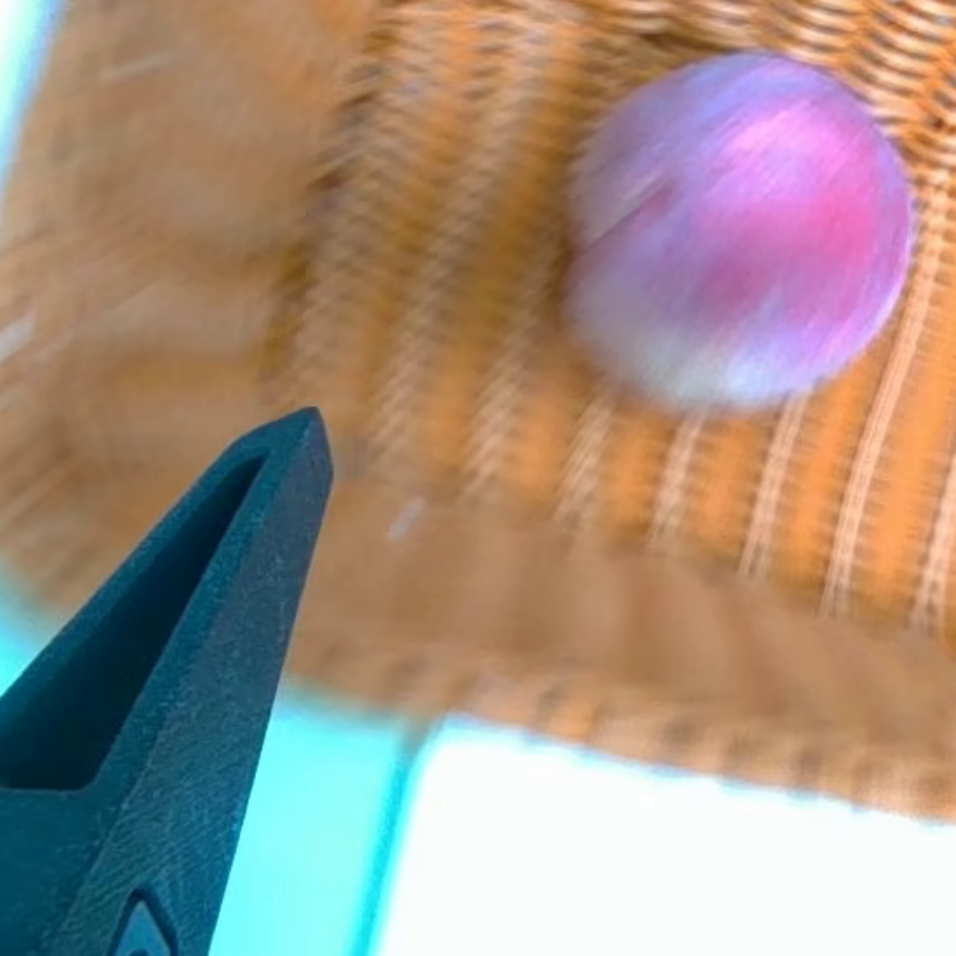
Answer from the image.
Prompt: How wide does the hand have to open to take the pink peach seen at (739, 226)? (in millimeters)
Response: About 71 mm, judging by the image.

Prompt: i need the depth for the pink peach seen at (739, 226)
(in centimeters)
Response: Roughly 21.9 cm from the viewpoint.

